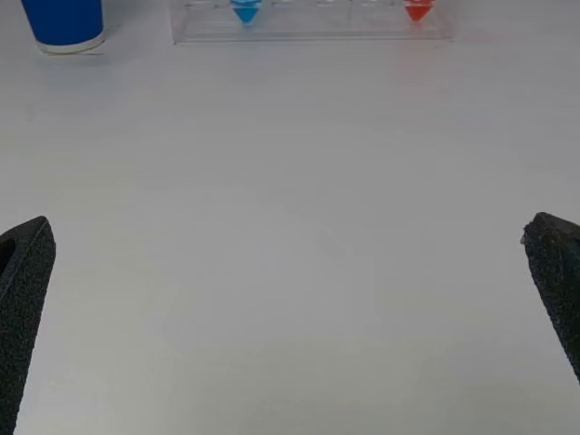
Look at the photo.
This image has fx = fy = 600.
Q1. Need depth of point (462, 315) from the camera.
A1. Around 280 mm.

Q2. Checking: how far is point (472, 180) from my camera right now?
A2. Roughly 363 mm from the viewpoint.

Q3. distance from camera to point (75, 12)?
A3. That's 479 mm.

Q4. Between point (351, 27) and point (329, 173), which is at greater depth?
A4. Probably point (351, 27).

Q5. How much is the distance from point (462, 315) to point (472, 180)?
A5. Somewhere around 110 mm.

